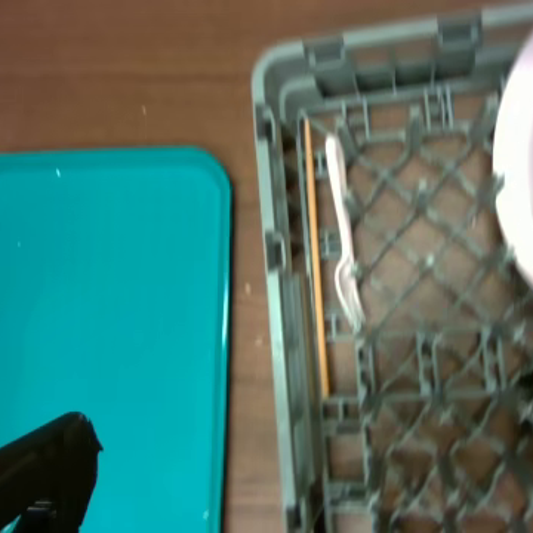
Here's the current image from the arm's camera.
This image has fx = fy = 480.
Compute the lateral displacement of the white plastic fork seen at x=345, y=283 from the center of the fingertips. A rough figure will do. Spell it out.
right twenty millimetres

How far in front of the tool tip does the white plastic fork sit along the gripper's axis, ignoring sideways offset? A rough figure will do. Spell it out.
three hundred one millimetres

